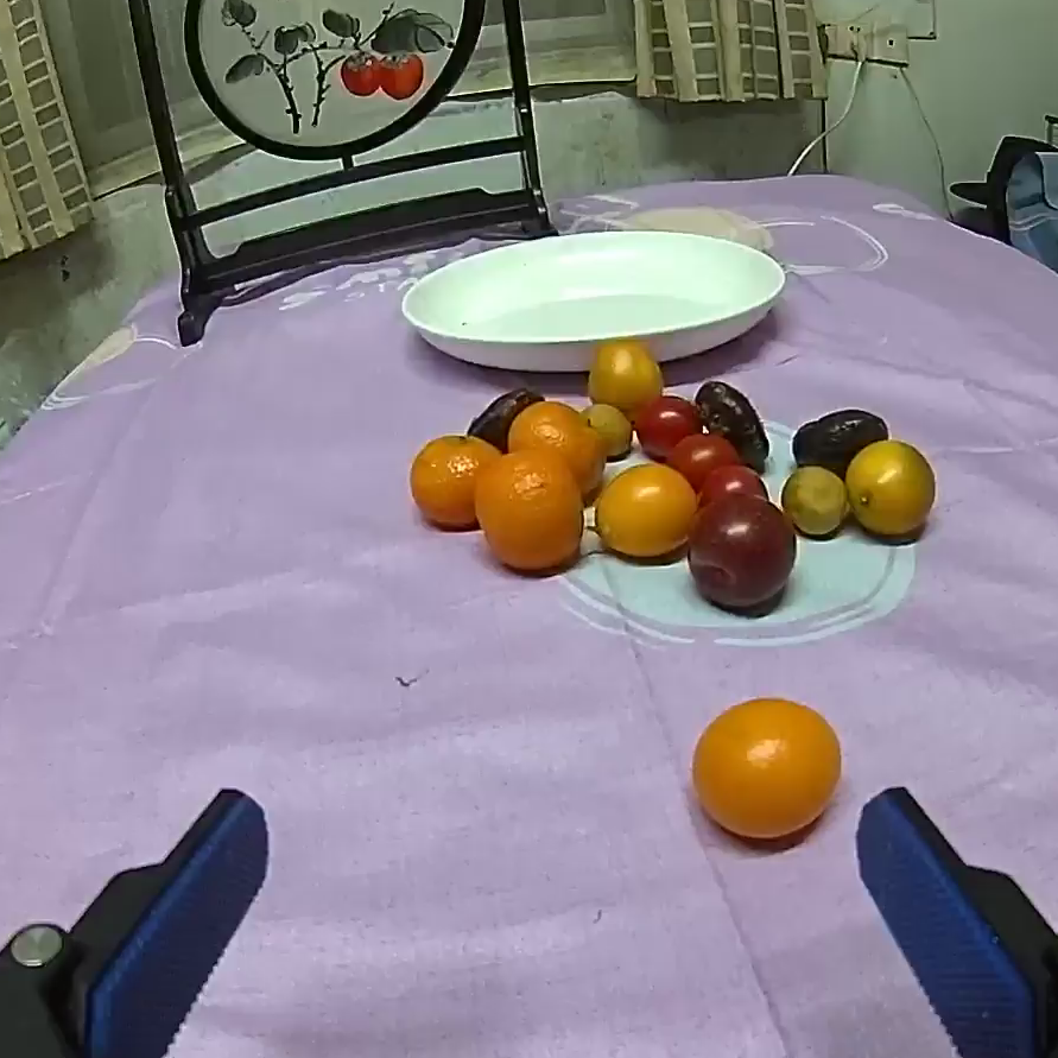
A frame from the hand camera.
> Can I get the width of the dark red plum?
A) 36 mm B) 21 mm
A
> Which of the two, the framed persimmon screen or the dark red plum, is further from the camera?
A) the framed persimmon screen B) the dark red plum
A
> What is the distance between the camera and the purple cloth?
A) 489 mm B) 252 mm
B
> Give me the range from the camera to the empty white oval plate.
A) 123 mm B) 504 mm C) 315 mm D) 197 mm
B
